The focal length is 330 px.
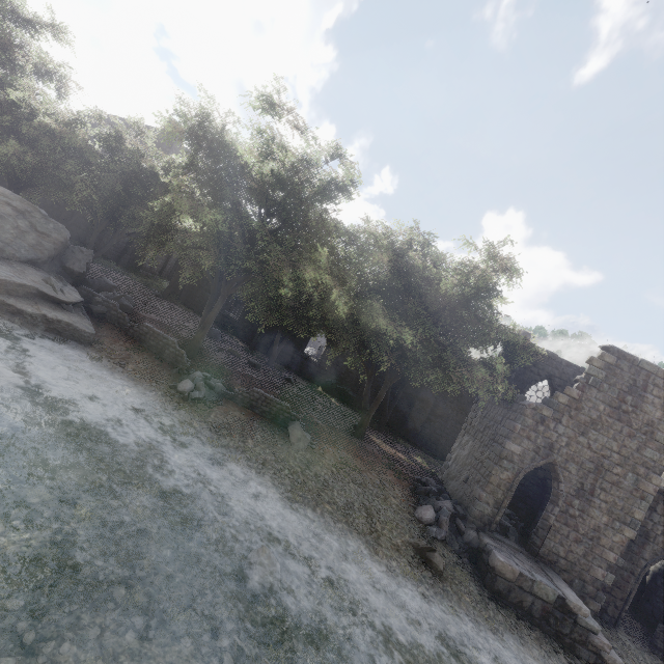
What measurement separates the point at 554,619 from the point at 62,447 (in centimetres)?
1681

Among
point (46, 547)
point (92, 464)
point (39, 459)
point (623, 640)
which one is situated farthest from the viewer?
point (623, 640)

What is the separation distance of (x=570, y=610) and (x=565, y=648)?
1226 mm

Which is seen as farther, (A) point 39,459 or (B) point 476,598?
(B) point 476,598

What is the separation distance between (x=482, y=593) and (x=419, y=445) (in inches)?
656

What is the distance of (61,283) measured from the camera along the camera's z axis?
539 inches

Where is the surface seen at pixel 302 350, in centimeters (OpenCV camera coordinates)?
(-264, 162, 2961)

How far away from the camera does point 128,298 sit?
56.4 ft

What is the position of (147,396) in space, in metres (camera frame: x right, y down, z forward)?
(-6.61, 2.33, 11.91)

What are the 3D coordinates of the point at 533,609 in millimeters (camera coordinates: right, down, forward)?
(7232, 9946, 11898)

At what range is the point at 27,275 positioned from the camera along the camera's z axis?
12805mm

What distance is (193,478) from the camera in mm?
9609

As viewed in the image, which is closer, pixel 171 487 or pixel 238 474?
pixel 171 487

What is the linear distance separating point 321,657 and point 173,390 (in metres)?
9.61

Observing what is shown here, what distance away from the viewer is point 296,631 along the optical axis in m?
7.25

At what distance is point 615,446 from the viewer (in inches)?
558

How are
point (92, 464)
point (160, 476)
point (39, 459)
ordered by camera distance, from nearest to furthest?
point (39, 459) < point (92, 464) < point (160, 476)

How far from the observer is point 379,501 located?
1344 cm

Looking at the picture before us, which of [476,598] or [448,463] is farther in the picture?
[448,463]

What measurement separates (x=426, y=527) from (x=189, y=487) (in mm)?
9556

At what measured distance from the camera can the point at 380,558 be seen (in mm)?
10641

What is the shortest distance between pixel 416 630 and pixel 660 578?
1722 cm

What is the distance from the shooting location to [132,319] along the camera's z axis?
53.2ft
